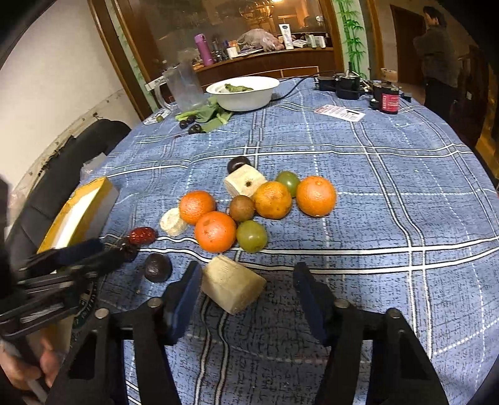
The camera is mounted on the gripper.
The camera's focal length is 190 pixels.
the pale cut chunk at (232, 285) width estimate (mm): 41
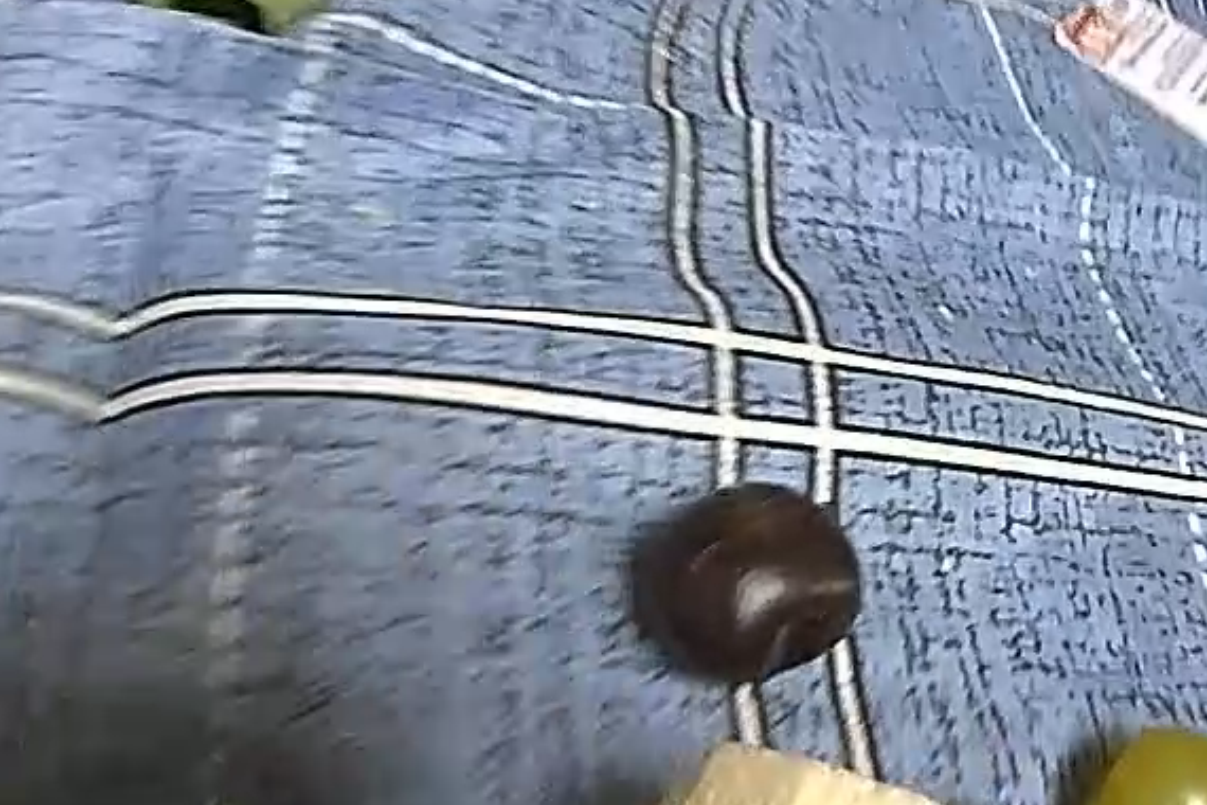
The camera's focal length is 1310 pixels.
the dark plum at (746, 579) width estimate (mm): 30
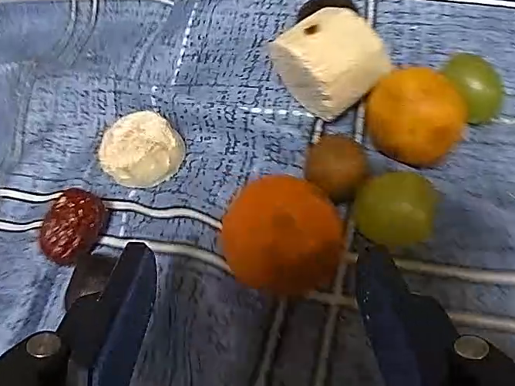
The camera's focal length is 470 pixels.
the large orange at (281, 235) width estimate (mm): 36
